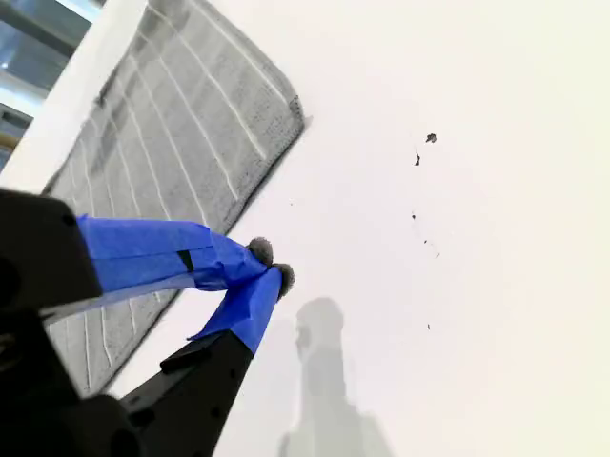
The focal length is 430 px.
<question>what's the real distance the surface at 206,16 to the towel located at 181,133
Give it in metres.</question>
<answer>0.099 meters</answer>
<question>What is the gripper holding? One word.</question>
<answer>Nothing</answer>
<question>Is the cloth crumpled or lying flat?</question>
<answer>The cloth is lying flat.</answer>
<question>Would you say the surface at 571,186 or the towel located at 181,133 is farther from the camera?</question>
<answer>the towel located at 181,133</answer>
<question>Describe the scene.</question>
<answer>A black gripper with blue tape on its fingers is over a white surface with a few dark marks. A grey cloth with pale stripes lies on the surface beside it. The gripper casts a soft shadow.</answer>
